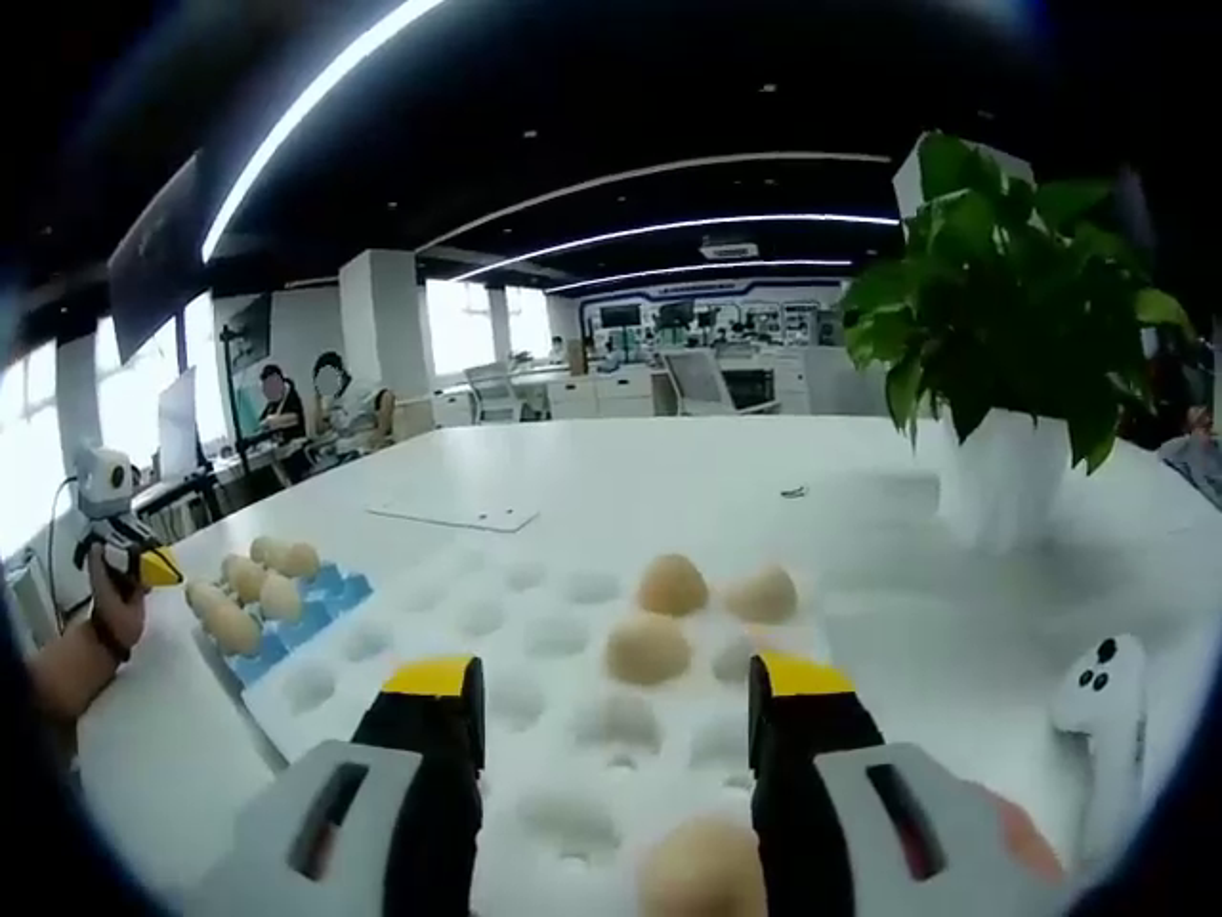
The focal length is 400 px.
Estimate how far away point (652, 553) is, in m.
0.340
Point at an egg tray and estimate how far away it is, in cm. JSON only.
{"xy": [600, 763], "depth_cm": 12.8}
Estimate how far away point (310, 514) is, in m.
0.529
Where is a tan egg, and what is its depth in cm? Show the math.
Position in the image: (673, 591)
Edges: (640, 585), (705, 585)
Size in pixels = 705 − 640 = 65 px
Real size ≈ 3.7 cm
Depth = focal length × real size / size in pixels = 400 × 3.7 / 65 = 22.8 cm
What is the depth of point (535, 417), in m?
3.125
